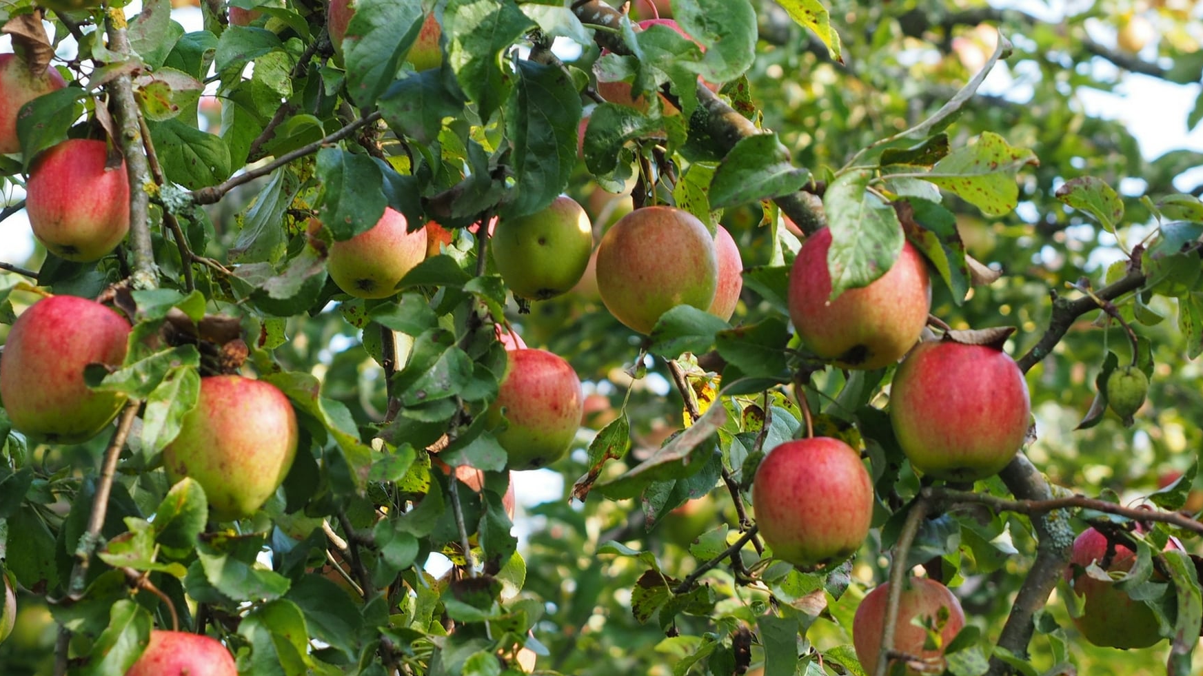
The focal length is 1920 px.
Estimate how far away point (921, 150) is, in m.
0.958
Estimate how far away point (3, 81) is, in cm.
112.4
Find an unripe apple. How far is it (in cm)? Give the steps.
Position in the image: (61, 369)
Edge pixels: (42, 441), (81, 298)
Apparent span = sqrt((81 - 42)**2 + (441 - 298)**2) = 148 px
True span ~ 7.0 cm
Depth = focal length * true span / apparent span = 1920 * 7.0 / 148 = 90.8 cm
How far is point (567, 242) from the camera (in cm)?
110.1
